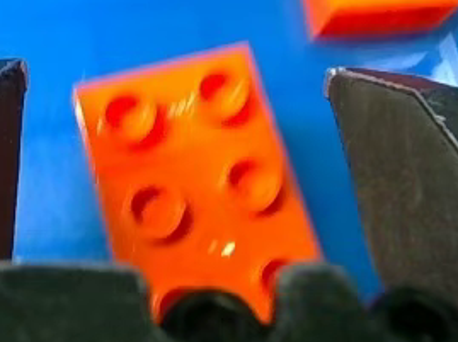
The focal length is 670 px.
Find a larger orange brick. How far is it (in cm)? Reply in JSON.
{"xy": [191, 171], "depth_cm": 10.2}
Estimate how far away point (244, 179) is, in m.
0.10
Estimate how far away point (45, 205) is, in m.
0.13
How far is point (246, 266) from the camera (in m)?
0.10
